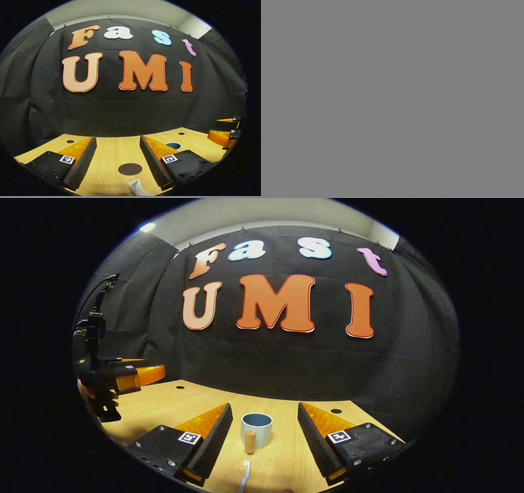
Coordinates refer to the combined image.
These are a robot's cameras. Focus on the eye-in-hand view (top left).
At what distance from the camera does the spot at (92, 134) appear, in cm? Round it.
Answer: approx. 53 cm
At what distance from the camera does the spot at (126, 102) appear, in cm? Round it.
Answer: approx. 58 cm
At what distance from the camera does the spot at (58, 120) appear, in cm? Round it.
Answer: approx. 45 cm
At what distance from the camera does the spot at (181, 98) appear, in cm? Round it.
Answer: approx. 68 cm
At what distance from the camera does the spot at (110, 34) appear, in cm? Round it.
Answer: approx. 49 cm
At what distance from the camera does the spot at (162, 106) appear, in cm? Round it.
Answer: approx. 65 cm
